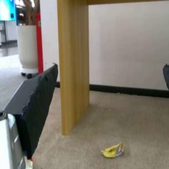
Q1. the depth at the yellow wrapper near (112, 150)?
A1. It's roughly 73.2 cm from the lens.

